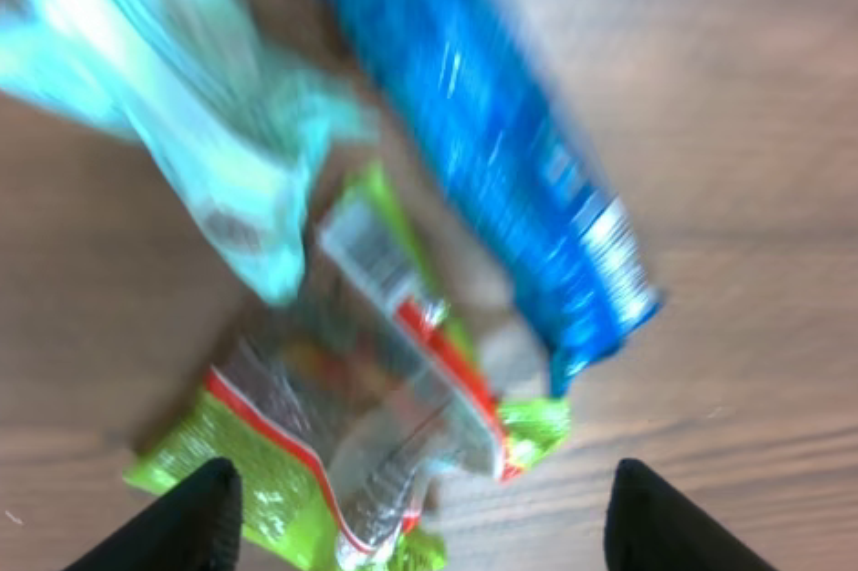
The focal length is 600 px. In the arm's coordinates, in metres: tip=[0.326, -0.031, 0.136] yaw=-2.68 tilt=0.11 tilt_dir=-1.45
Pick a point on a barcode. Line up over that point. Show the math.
Barcode: pixel (360, 243)
Going straight down, the gripper lands at: (403, 262)
Gap right in the picture ~ -0.015 m
Gap up in the picture ~ 0.006 m
Picture right, in the arm's axes = (cos(yaw), sin(yaw)) = (cos(-2.68), sin(-2.68)) = (-0.895, -0.445)
Picture up, in the arm's axes = (-sin(yaw), cos(yaw)) = (0.445, -0.895)
Move = gap right * picture right + gap up * picture up = -0.015 * (-0.895, -0.445) + 0.006 * (0.445, -0.895) = (0.016, 0.001) m
Target = tip + move = (0.326, -0.031) + (0.016, 0.001) = (0.342, -0.030) m
Distance to move = sqrt(0.016**2 + 0.001**2) = 0.016 m
Lined up to begin with (within 0.02 m)? 0.016 < 0.02, so yes
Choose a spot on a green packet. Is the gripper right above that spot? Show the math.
Green packet: pixel (347, 409)
Going straight down, the gripper lands at: (403, 262)
Gap right in the picture ~ -0.019 m
Gap up in the picture ~ -0.045 m
Picture right, in the arm's axes = (cos(yaw), sin(yaw)) = (cos(-2.68), sin(-2.68)) = (-0.895, -0.445)
Picture up, in the arm's axes = (-sin(yaw), cos(yaw)) = (0.445, -0.895)
Move = gap right * picture right + gap up * picture up = -0.019 * (-0.895, -0.445) + (-0.045) * (0.445, -0.895) = (-0.003, 0.049) m
Target = tip + move = (0.326, -0.031) + (-0.003, 0.049) = (0.323, 0.018) m
Distance to move = sqrt((-0.003)**2 + 0.049**2) = 0.049 m
Lined up (within 0.02 m)? 0.049 >= 0.02, so no
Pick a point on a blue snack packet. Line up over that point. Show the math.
Blue snack packet: pixel (433, 42)
Going straight down, the gripper lands at: (403, 262)
Gap right in the picture ~ 0.008 m
Gap up in the picture ~ 0.071 m
Picture right, in the arm's axes = (cos(yaw), sin(yaw)) = (cos(-2.68), sin(-2.68)) = (-0.895, -0.445)
Picture up, in the arm's axes = (-sin(yaw), cos(yaw)) = (0.445, -0.895)
Move = gap right * picture right + gap up * picture up = 0.008 * (-0.895, -0.445) + 0.071 * (0.445, -0.895) = (0.024, -0.067) m
Target = tip + move = (0.326, -0.031) + (0.024, -0.067) = (0.350, -0.098) m
Distance to move = sqrt(0.024**2 + (-0.067)**2) = 0.071 m
Lined up to begin with (within 0.02 m)? 0.071 >= 0.02, so no
